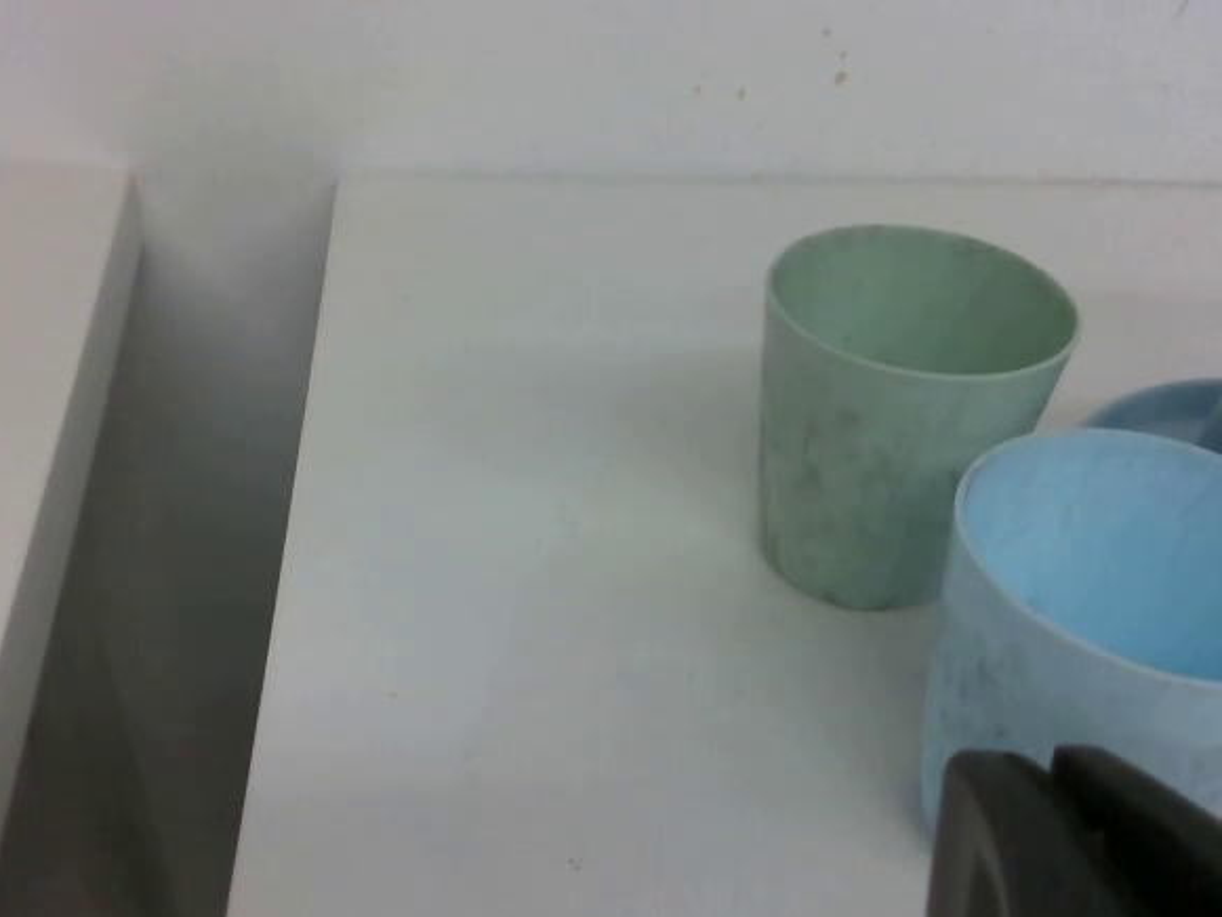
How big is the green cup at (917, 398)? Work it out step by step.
Real size ≈ 10.8 cm
Edge pixels: (906, 605), (926, 229)
Apparent size = √((926 − 906)² + (605 − 229)²) = 377 px
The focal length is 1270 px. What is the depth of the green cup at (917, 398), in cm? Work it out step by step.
Distance = focal length × real size / apparent size = 1270 × 10.8 / 377 = 36.4 cm
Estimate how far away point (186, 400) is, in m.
0.687
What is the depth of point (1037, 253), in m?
0.566
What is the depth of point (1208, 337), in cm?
50.9
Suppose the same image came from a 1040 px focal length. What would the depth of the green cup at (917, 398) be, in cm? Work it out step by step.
Distance = focal length × real size / apparent size = 1040 × 10.8 / 377 = 29.8 cm
